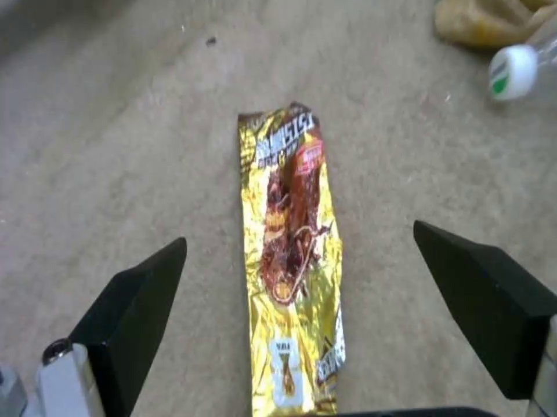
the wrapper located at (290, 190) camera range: 222 mm
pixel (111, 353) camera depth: 74 mm
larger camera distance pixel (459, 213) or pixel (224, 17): pixel (224, 17)
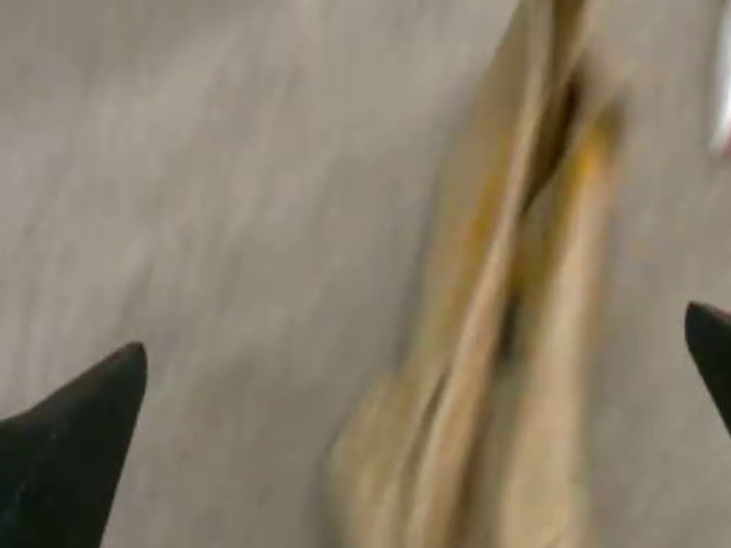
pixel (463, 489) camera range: 176 mm
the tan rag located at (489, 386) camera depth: 187 mm
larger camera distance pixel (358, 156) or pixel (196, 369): pixel (358, 156)
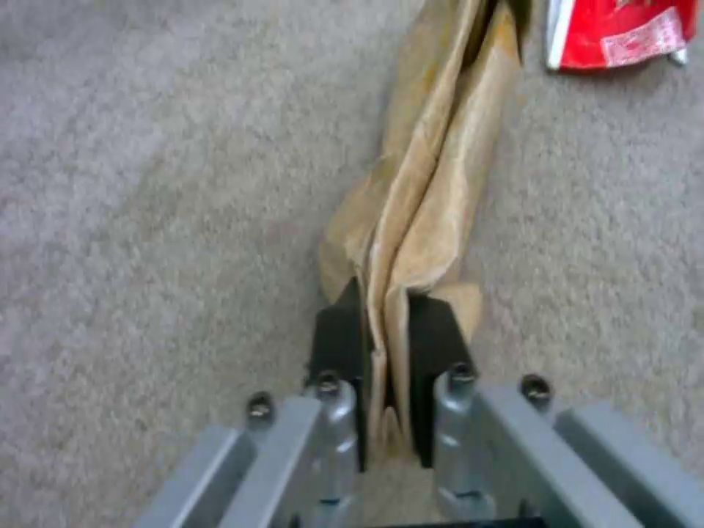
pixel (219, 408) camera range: 138 mm
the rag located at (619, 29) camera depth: 218 mm
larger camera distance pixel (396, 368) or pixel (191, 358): pixel (191, 358)
